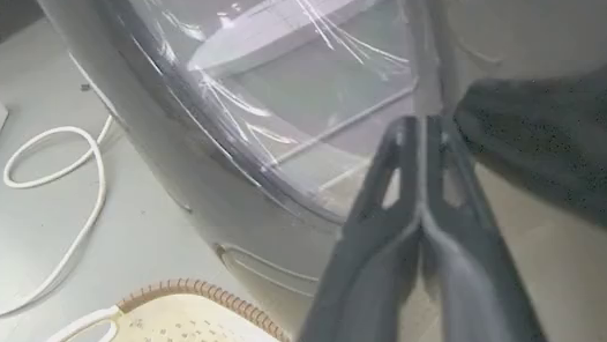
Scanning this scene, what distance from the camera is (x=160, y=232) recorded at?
765mm

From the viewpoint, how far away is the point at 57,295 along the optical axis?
2.424 ft

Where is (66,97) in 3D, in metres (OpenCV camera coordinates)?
(-0.391, -0.126, 1.015)

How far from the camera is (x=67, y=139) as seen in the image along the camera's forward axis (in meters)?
0.934

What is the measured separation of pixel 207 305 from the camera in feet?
1.684

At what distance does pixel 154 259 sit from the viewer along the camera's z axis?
0.740 m

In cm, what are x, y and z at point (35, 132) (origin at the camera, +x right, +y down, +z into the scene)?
(-41.5, -6.5, 96.6)

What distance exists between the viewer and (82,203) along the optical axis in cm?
83.1

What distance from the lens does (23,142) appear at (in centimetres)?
95.5

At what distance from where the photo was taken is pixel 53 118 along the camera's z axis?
98.1cm

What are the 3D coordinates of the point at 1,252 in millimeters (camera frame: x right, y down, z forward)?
(-379, 100, 807)

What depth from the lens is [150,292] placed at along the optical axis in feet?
1.681
